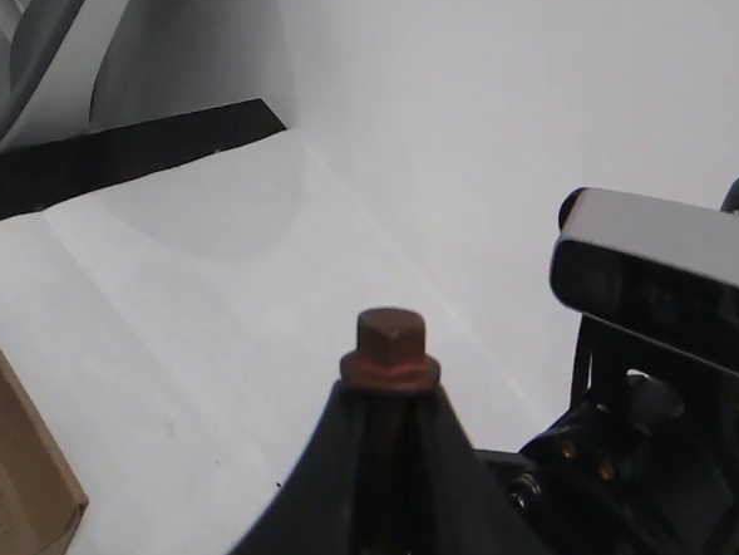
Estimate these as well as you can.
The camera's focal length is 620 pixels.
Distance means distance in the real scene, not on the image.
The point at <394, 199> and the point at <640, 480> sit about eighteen inches from each other.
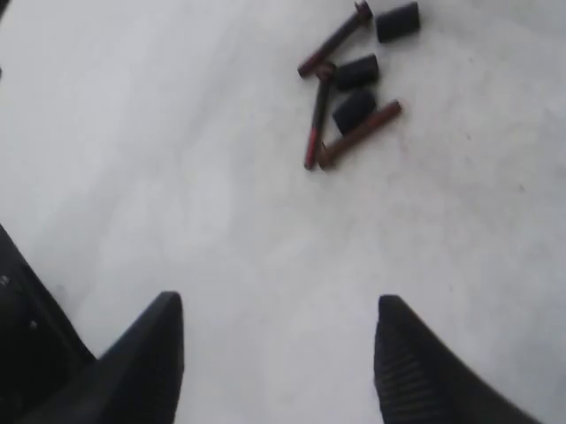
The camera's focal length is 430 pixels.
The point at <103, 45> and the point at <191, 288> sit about eleven inches from each other.
